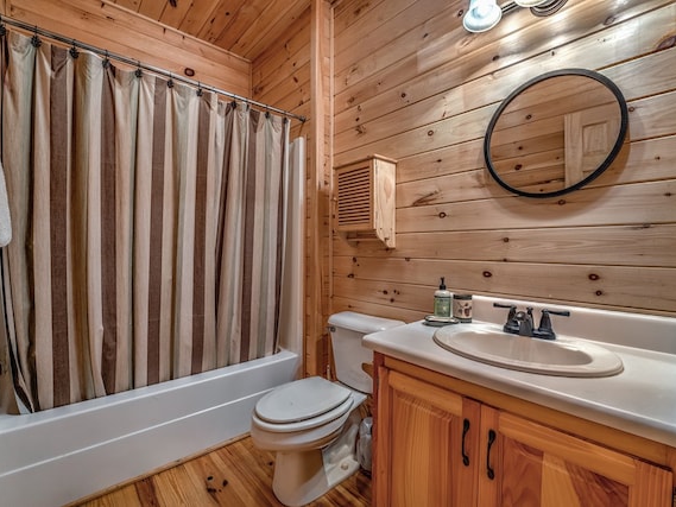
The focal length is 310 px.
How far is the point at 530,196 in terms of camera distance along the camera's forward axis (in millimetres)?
1139

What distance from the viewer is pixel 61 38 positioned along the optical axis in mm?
1372

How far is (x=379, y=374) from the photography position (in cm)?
107

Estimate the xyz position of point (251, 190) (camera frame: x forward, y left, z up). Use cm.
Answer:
(198, 55, 40)

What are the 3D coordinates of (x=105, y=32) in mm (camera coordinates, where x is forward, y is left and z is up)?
(2011, 1491, 1418)

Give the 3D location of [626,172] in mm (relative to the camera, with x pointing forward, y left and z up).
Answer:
(954, -883, 247)

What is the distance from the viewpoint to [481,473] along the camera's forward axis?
2.60 ft

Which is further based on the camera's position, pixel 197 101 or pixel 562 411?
pixel 197 101

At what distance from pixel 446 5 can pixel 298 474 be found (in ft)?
7.10

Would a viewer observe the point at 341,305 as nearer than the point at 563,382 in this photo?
No

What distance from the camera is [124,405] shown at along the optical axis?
57.9 inches

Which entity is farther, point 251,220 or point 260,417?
point 251,220

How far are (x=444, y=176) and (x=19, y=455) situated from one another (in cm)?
209

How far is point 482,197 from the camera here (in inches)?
50.3

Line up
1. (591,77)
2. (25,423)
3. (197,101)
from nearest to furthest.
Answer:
1. (591,77)
2. (25,423)
3. (197,101)

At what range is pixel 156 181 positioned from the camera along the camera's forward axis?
164 centimetres

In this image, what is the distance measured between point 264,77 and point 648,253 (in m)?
2.61

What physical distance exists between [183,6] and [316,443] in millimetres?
2650

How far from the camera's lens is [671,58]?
878 mm

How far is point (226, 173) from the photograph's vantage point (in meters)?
1.89

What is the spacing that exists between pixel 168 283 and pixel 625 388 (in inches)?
72.4

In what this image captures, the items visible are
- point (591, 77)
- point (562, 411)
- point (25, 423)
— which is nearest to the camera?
point (562, 411)

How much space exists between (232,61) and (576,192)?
2.60m
